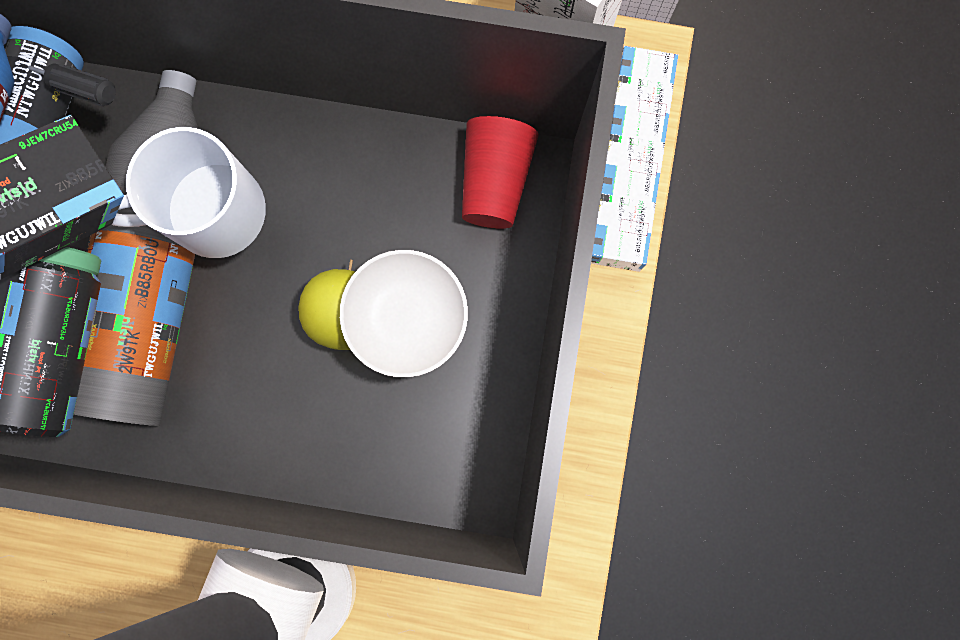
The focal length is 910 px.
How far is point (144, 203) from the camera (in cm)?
71.2
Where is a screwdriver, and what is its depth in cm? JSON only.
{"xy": [78, 84], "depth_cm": 73.4}
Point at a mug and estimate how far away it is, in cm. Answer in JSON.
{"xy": [193, 193], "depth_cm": 77.6}
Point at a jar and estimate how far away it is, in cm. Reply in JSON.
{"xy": [45, 341], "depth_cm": 69.1}
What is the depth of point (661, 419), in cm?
175.3
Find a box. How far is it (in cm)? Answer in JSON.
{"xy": [634, 158], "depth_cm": 83.2}
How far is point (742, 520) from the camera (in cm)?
172.9
